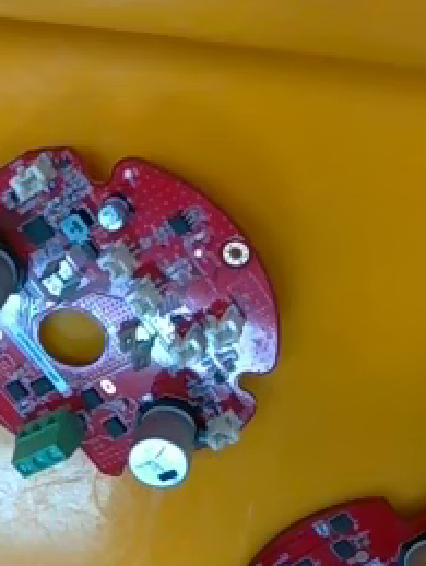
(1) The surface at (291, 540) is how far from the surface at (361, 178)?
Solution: 0.112m.
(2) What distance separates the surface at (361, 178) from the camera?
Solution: 0.213m.
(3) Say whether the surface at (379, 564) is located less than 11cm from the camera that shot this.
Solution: No.
